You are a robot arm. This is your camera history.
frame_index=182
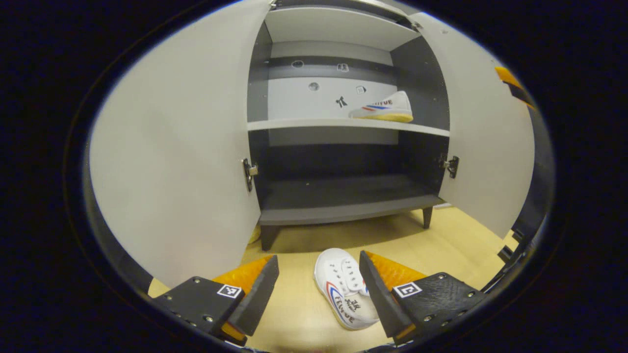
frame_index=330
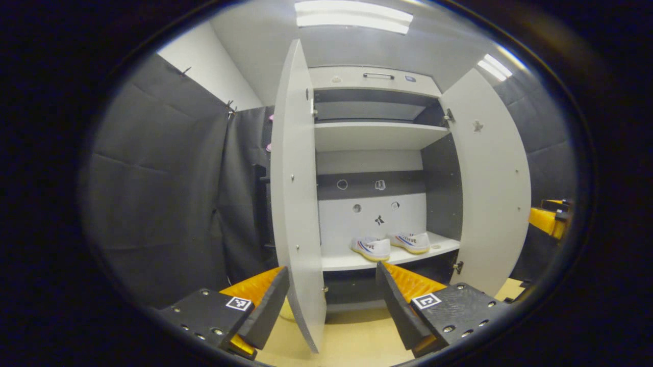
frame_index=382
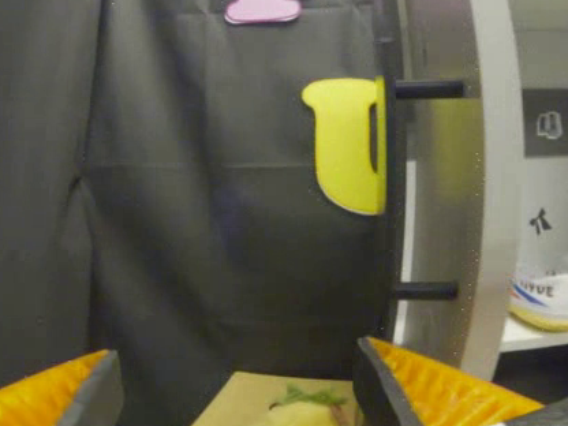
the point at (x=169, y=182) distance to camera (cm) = 108.3
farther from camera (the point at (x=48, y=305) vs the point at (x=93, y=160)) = point at (x=93, y=160)
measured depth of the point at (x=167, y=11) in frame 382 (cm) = 105.7
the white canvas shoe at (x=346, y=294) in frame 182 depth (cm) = 19.6
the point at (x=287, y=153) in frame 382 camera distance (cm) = 107.3
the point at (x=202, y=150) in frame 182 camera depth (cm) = 13.4
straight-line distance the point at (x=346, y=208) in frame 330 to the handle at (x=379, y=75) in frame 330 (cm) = 67.7
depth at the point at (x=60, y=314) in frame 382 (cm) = 95.6
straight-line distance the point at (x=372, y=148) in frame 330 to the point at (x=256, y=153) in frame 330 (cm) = 83.7
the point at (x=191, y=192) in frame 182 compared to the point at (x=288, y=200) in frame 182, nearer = point at (x=191, y=192) in frame 182
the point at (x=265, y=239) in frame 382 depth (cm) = 110.2
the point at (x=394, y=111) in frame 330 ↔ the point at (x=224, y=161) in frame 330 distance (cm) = 118.9
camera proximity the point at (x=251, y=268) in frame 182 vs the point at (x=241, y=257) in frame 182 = point at (x=251, y=268) in frame 182
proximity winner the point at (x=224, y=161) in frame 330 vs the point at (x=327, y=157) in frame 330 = point at (x=327, y=157) in frame 330
